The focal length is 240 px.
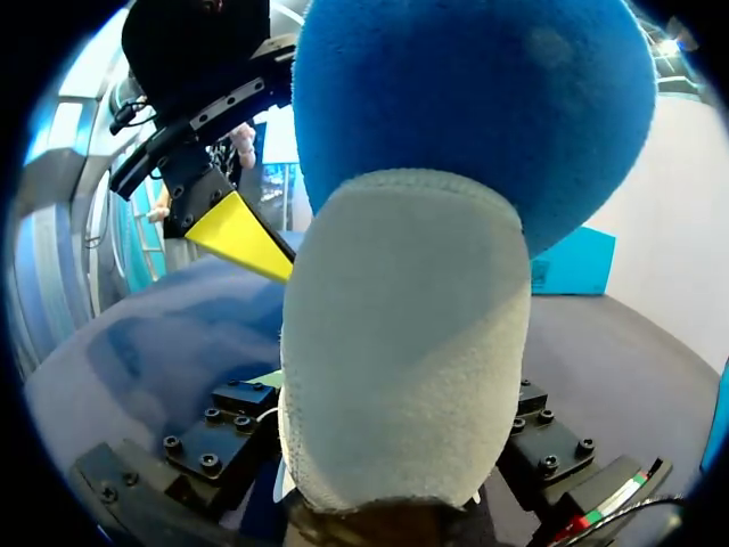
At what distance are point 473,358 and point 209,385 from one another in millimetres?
176

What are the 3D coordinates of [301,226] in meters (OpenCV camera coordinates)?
(-0.729, -0.497, 2.088)

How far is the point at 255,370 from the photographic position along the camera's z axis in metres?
0.15

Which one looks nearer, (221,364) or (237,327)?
(221,364)

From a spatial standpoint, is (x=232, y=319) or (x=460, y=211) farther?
(x=232, y=319)

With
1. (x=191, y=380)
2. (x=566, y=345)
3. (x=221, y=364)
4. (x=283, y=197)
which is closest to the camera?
(x=191, y=380)

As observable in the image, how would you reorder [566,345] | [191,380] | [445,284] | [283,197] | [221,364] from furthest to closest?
[283,197], [566,345], [221,364], [191,380], [445,284]

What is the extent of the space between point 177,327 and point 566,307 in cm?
54.1

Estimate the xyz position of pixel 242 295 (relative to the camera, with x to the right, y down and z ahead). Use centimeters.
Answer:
(-18.3, 2.1, 28.0)

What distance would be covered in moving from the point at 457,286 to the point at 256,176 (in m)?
2.33

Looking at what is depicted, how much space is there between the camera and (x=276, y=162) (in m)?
1.56

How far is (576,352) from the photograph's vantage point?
18.9cm

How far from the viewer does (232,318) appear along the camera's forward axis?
224 mm

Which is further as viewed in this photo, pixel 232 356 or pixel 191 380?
pixel 232 356

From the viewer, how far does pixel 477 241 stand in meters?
0.04

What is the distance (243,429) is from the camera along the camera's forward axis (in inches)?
2.15

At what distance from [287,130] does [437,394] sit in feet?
6.51

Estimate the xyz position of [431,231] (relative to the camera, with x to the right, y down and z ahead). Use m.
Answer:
(0.010, -0.009, 0.045)

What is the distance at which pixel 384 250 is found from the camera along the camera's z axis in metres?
0.04

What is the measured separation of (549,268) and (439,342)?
1.362ft

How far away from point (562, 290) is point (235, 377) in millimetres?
506

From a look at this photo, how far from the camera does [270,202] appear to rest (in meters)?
1.94

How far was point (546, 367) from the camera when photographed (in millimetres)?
173
